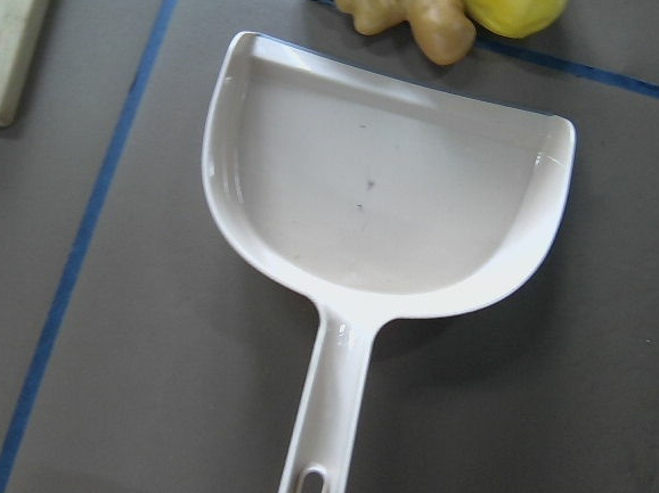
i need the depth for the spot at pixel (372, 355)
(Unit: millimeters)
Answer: Close to 340 millimeters.
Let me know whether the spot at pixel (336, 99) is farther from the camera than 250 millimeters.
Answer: Yes.
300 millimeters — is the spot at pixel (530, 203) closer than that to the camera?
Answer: No.
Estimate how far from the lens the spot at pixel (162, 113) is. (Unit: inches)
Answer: The spot at pixel (162, 113) sits about 14.0 inches away.
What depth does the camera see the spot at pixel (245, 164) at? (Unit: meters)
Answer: 0.352 meters or so.
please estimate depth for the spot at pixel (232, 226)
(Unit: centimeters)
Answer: It's roughly 31.3 centimeters from the lens.
